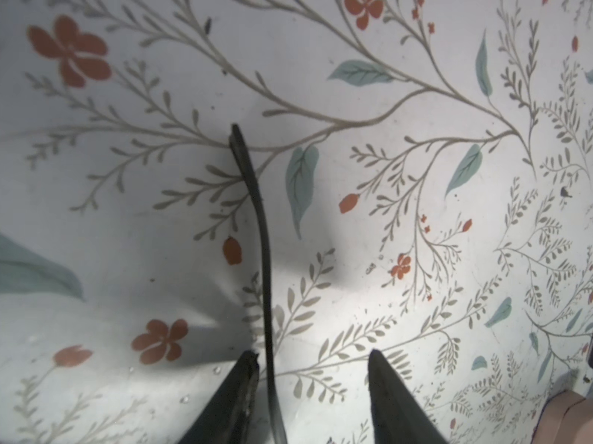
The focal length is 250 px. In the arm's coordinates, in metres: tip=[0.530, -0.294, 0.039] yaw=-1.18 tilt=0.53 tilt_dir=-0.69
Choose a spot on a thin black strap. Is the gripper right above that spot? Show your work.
Thin black strap: pixel (239, 148)
Going straight down, the gripper lands at: (293, 338)
Gap right in the image ≈ -0.018 m
Gap up in the image ≈ 0.074 m
Image right, in the arm's axes = (cos(yaw), sin(yaw)) = (cos(-1.18), sin(-1.18)) = (0.381, -0.925)
Image up, in the arm's axes = (-sin(yaw), cos(yaw)) = (0.925, 0.381)
Move = gap right × image right + gap up × image up = -0.018 × (0.381, -0.925) + 0.074 × (0.925, 0.381) = (0.062, 0.045) m
Target = tip + move = (0.530, -0.294) + (0.062, 0.045) = (0.592, -0.249) m
Length of the move = √(0.062² + 0.045²) = 0.077 m
Lined up (within 0.02 m)? 0.077 ≥ 0.02, so no
